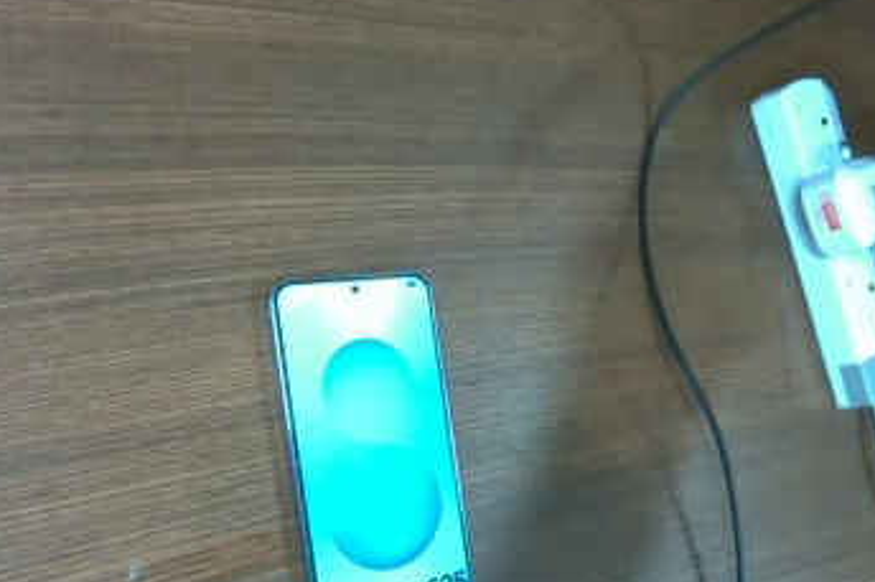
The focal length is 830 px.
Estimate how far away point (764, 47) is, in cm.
51.8
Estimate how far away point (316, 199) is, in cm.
34.1
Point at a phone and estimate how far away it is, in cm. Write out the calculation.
Location: (354, 324)
Edge pixels: (292, 467), (454, 445)
Apparent span = √((454 − 292)² + (467 − 445)²) = 163 px
Real span ≈ 6.9 cm
Depth = focal length × real span ÷ apparent span = 830 × 6.9 ÷ 163 = 35.1 cm
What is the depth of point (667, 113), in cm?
46.2
